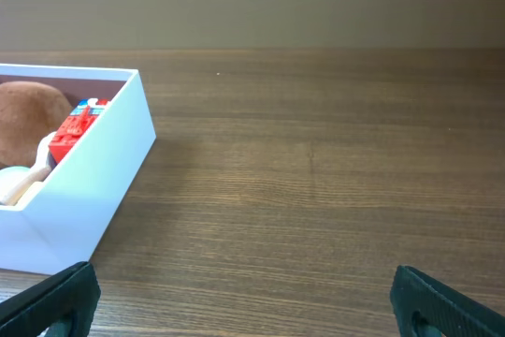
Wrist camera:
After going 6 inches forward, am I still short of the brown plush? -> yes
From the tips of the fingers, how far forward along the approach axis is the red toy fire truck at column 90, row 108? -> about 9.0 inches
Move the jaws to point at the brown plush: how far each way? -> 8.4 inches to the left and 0.1 inches up
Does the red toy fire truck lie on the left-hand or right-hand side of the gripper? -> left
